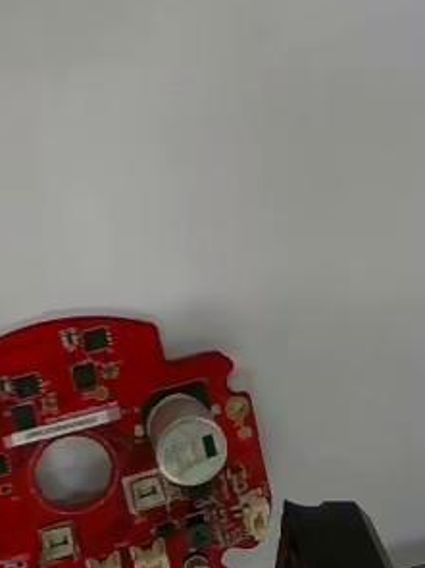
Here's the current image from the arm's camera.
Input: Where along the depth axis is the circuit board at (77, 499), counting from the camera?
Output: 0.198 m
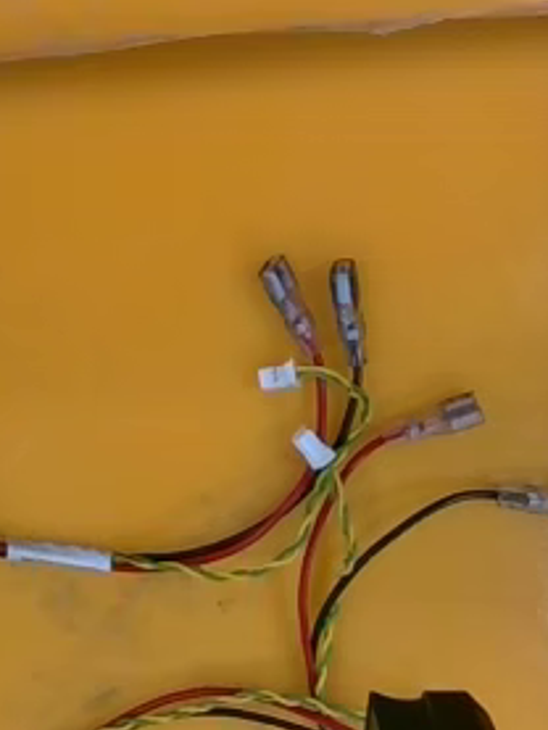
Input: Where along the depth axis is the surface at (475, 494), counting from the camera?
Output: 0.247 m
